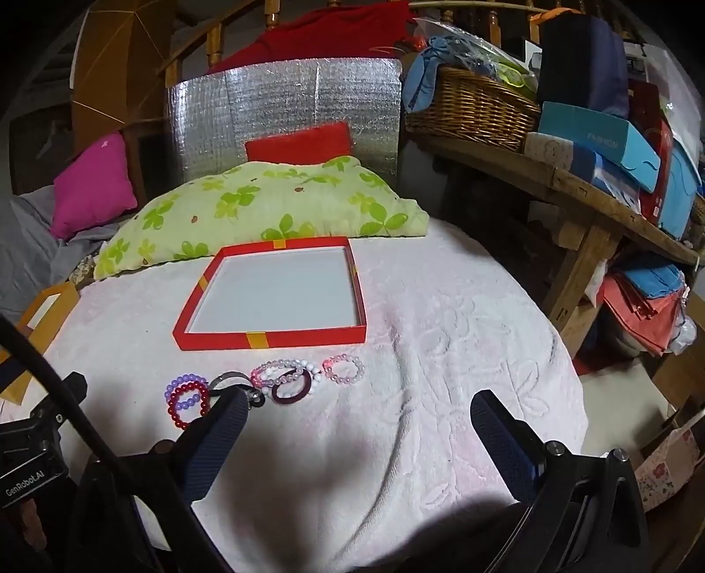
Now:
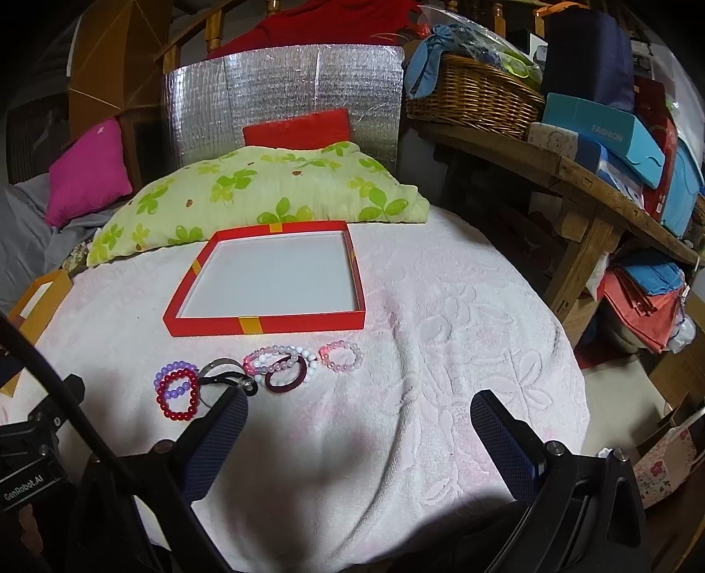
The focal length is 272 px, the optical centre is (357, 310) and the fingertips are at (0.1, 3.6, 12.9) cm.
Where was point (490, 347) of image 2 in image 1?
[487, 357]
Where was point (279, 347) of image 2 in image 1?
[285, 361]
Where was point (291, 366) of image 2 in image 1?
[297, 379]
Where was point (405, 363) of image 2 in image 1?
[404, 375]
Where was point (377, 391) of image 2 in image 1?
[378, 401]
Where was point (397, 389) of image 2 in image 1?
[397, 400]
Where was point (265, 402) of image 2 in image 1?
[272, 412]
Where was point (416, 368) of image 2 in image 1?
[415, 379]
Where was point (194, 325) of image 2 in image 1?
[202, 340]
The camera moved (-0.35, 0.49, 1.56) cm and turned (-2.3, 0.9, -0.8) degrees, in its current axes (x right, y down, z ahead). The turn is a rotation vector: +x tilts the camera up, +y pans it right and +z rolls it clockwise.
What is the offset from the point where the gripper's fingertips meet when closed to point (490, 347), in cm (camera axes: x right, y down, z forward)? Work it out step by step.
In image 1: (487, 357)
Lens distortion: too large to triangulate
Depth ~ 32.5 cm
Right of the camera ~ 17.5 cm
Down from the camera ~ 4.9 cm
From the fingertips = (right, down, depth) - fingertips = (17.5, 4.9, 32.5) - (0.1, 3.6, 12.9) = (17.4, 1.3, 19.6) cm
Between the fingers? no
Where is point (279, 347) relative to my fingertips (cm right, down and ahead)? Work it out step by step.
In image 1: (285, 361)
Lens distortion: small
Without the rotation = (285, 361) rotated by (2.3, -0.9, 0.8) degrees = (280, 349)
Disparity in y = 349 - 347 = 2 px, too small to triangulate
Depth ~ 30.1 cm
Right of the camera ~ -8.9 cm
Down from the camera ~ 4.3 cm
From the fingertips = (right, down, depth) - fingertips = (-8.9, 4.3, 30.1) - (0.1, 3.6, 12.9) = (-9.0, 0.7, 17.2) cm
Between the fingers? no
